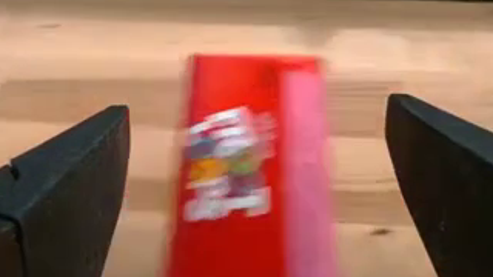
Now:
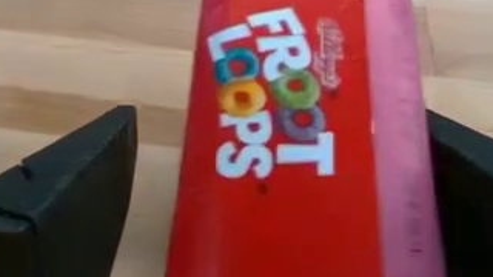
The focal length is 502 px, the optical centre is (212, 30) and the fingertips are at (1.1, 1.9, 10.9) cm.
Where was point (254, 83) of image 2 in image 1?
[214, 159]
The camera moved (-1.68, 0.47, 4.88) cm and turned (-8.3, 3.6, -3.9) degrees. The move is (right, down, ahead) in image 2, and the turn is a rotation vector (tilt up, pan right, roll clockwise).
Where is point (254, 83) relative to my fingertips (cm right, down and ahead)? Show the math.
Match in image 1: (214, 159)
Lens distortion: small
Corrected for the turn = (214, 159) rotated by (8.3, -3.6, 3.9) degrees = (177, 83)
Parallax in x = 177 − 254 = -77 px
Pixels from centre = 177 − 212 = -35 px
Depth = (focal length × move right − pixels from centre × move ahead) / parallax = (502 × (-1.68) − (-35) × 4.88) / (-77) = (-843.36 − (-170.8)) / (-77) = -672.56 / (-77) = 8.7 cm
Right of the camera = (x − centre x) × depth / focal length = (254 − 212) × 8.7 / 502 = 0.7 cm
Down from the camera = (y − centre y) × depth / focal length = (83 − 30) × 8.7 / 502 = 0.9 cm
From the fingertips = (right, down, depth) − fingertips = (0.7, 0.9, 8.7) − (1.1, 1.9, 10.9) = (-0.4, -1.0, -2.2) cm
Would the fingertips close on that exact spot? maybe
